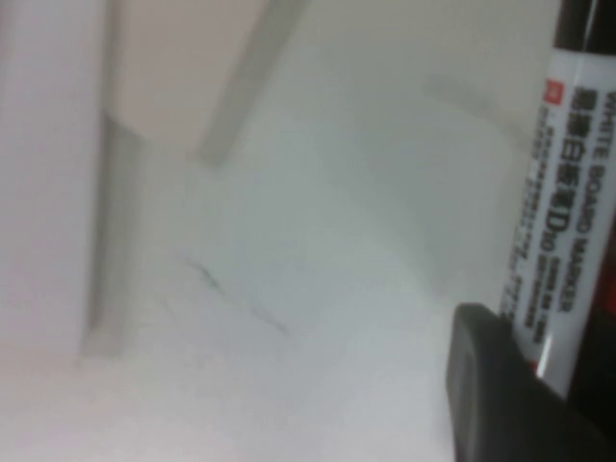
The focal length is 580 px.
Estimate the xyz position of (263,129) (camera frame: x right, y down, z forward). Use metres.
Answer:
(-0.009, -0.025, 0.135)

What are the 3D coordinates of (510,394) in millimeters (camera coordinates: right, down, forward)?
(28, 21, 78)

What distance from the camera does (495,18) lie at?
124mm

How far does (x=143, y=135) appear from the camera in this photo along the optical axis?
0.448ft

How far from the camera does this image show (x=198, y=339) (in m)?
0.156

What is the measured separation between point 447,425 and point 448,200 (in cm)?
6.5

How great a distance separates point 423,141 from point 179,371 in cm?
8.9

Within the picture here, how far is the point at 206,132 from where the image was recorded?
0.445ft

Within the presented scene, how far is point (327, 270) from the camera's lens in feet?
0.483

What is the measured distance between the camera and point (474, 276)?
0.147 metres

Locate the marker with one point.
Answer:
[557,192]

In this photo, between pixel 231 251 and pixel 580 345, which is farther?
pixel 231 251

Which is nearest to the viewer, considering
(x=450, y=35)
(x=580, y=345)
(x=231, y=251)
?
(x=580, y=345)

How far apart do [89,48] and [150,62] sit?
0.044 feet

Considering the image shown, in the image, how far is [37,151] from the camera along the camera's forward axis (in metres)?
0.139

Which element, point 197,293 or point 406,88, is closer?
point 406,88

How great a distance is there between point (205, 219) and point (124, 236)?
0.021 m

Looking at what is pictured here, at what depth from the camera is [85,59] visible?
0.430 feet
